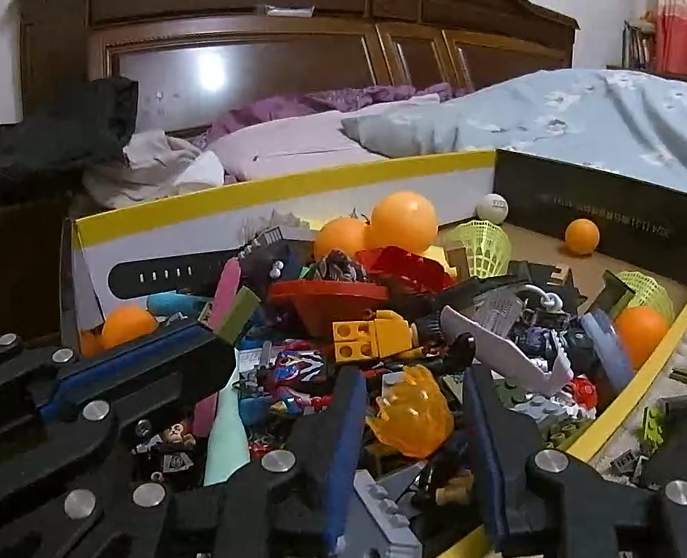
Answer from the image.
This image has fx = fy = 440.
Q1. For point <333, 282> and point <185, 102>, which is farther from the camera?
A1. point <185, 102>

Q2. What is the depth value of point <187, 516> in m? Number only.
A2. 0.070

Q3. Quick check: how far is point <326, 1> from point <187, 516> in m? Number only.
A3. 1.246

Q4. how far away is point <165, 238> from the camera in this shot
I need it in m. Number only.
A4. 0.335

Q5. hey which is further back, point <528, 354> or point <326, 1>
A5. point <326, 1>

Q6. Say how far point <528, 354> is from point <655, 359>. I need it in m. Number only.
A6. 0.052

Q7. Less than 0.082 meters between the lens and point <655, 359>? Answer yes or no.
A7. No.

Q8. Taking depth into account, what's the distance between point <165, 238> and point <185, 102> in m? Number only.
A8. 0.650

